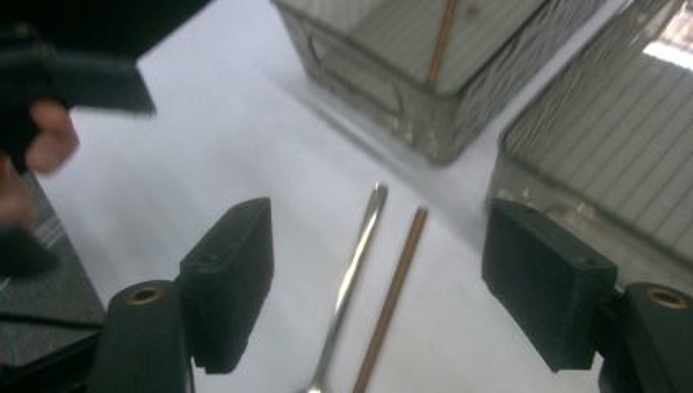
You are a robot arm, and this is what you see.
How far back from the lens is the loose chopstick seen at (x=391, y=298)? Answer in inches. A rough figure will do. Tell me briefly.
In this image, the depth of the loose chopstick seen at (x=391, y=298) is roughly 8 inches.
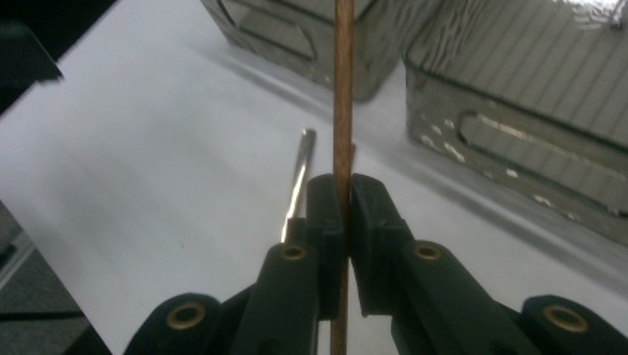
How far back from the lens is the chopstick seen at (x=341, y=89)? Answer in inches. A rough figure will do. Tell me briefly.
In this image, the depth of the chopstick seen at (x=341, y=89) is roughly 4 inches.
